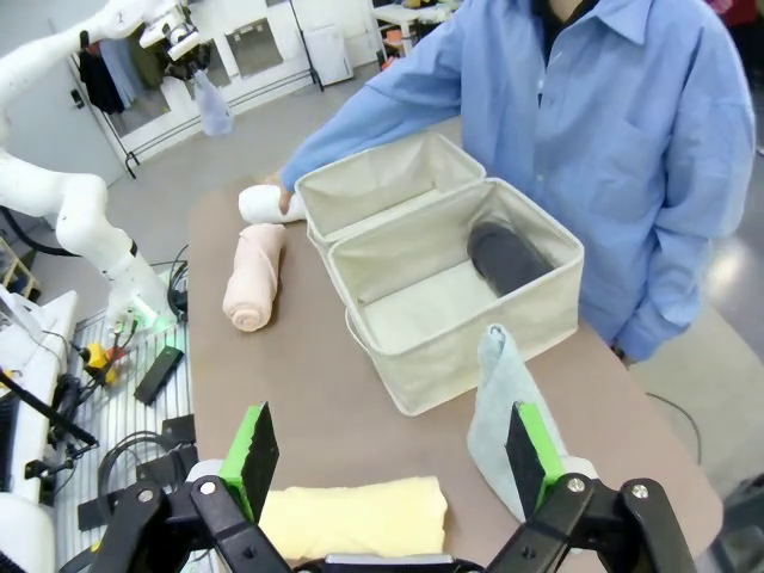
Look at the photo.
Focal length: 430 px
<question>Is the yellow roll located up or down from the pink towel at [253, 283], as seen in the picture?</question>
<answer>Down.</answer>
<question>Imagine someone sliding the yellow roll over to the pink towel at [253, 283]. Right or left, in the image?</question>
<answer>Left.</answer>
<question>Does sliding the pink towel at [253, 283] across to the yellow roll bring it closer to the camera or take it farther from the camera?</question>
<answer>Closer.</answer>
